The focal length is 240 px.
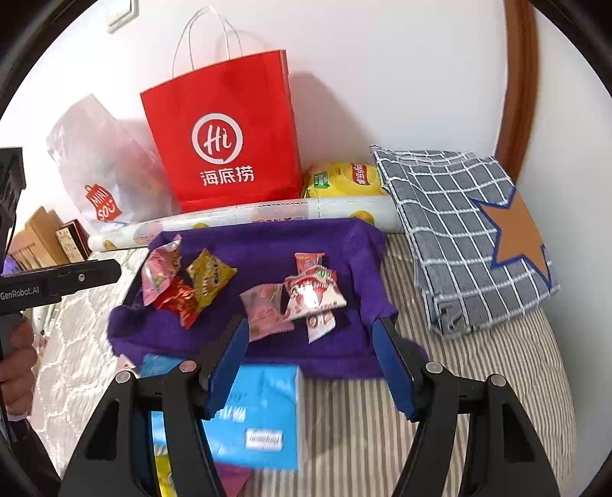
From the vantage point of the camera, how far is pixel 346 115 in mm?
372

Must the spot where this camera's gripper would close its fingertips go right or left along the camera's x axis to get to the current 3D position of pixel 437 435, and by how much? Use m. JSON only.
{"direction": "right", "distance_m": 0.033}

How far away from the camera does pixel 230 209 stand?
1.102 ft

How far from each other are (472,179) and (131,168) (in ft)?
2.003

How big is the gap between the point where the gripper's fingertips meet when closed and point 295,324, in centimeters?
12.9

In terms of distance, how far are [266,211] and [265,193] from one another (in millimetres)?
48

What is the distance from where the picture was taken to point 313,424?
0.180 m

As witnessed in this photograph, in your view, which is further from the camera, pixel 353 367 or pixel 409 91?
pixel 409 91

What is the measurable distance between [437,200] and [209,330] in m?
0.365

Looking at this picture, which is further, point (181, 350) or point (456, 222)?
point (456, 222)

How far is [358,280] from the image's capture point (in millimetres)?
259

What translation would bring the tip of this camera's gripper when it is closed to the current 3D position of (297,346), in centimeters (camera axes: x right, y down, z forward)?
(-1.5, 5.3, 10.5)

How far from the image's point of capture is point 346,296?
0.267 meters

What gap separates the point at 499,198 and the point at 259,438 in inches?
18.05

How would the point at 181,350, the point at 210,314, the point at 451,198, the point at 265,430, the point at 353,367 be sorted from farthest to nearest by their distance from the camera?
the point at 451,198 → the point at 210,314 → the point at 181,350 → the point at 353,367 → the point at 265,430

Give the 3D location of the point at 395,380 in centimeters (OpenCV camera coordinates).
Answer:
(3.3, 4.7, 8.0)

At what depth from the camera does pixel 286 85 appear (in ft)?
0.832

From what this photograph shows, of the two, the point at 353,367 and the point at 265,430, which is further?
the point at 353,367

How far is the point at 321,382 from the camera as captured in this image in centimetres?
21.0

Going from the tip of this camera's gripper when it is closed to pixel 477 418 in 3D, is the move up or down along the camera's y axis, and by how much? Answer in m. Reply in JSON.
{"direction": "down", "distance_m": 0.018}

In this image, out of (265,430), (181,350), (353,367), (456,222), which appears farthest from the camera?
(456,222)

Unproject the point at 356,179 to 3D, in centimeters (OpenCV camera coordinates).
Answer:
(8.2, -14.4, 39.6)

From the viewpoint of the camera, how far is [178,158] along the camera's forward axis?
1.036 feet

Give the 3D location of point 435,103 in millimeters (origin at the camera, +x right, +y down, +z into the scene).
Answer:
(241, -304, 334)

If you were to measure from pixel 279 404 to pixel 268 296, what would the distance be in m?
0.126

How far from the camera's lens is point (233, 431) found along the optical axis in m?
0.130

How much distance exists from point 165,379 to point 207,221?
1.024ft
